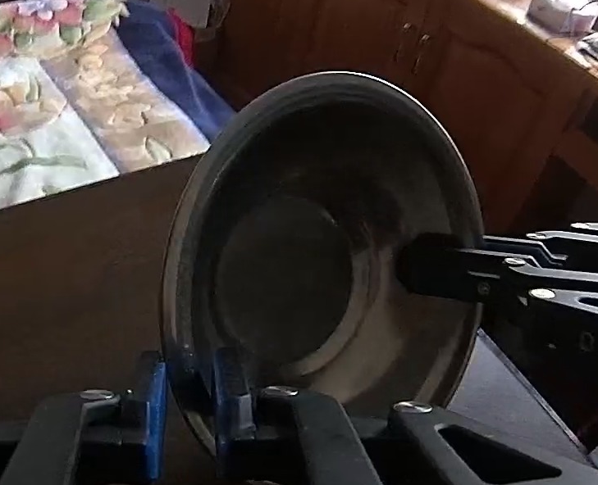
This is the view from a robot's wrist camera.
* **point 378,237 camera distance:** 8.6 inches
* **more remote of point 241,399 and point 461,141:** point 461,141
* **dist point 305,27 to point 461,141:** 20.6 inches
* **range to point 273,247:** 8.0 inches
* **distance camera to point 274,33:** 62.1 inches
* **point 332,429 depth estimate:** 3.6 inches
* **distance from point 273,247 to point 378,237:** 1.6 inches
